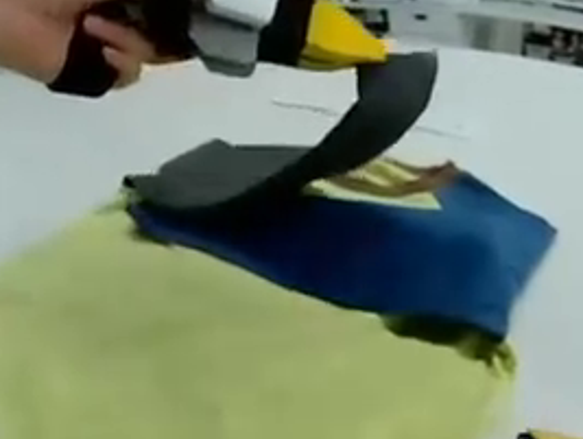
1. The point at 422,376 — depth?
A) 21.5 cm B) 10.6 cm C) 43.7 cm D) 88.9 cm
A
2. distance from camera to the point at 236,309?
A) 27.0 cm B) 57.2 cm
A
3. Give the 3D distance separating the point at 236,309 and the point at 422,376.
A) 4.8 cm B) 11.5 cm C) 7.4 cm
B
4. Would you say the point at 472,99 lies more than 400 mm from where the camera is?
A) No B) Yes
B
